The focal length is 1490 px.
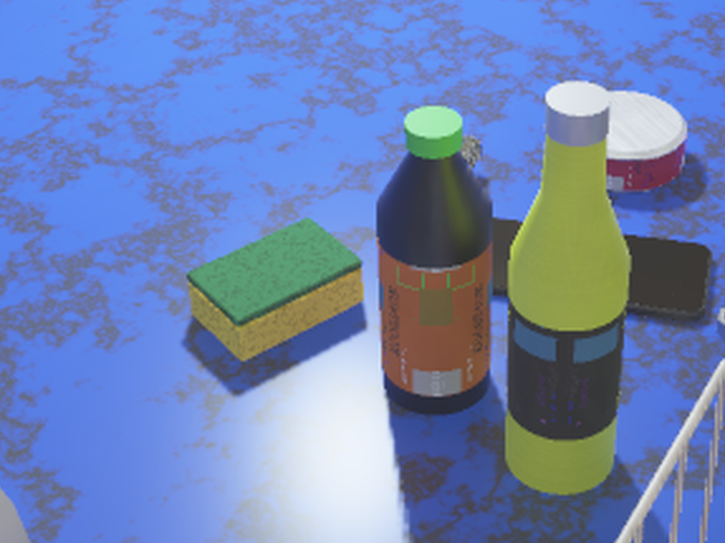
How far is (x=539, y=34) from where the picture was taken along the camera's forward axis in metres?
1.192

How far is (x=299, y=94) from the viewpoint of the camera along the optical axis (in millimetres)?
1132

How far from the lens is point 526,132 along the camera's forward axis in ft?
3.543

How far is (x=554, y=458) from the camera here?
2.587 ft

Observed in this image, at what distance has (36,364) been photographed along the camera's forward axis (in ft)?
2.965

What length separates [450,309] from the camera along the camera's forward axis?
807 mm

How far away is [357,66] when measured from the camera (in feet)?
3.811

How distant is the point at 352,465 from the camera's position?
828 mm
